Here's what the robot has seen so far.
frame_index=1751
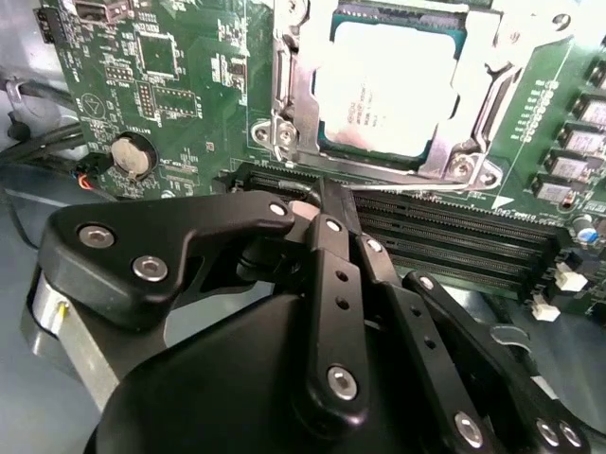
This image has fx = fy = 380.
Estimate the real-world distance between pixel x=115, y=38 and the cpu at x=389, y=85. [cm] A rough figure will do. 11
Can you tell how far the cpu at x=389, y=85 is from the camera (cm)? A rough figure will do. 13
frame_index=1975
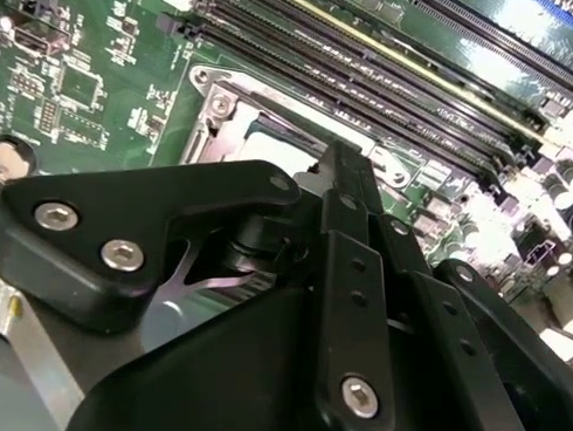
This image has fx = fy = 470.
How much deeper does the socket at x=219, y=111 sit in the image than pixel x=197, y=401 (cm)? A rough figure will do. 13
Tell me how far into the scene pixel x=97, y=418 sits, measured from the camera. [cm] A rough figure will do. 6
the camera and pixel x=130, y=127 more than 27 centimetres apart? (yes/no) no
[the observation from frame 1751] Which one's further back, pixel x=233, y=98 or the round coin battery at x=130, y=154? round coin battery at x=130, y=154
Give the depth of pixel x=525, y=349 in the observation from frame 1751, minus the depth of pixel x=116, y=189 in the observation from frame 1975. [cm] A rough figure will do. 7
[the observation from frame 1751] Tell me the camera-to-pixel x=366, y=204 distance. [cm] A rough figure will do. 17
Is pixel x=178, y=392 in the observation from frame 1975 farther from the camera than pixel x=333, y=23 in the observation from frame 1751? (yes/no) no
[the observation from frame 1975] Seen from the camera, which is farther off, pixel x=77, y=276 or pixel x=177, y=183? pixel x=177, y=183
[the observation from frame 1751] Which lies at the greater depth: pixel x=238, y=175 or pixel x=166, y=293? pixel x=238, y=175
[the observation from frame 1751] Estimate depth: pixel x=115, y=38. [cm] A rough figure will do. 15
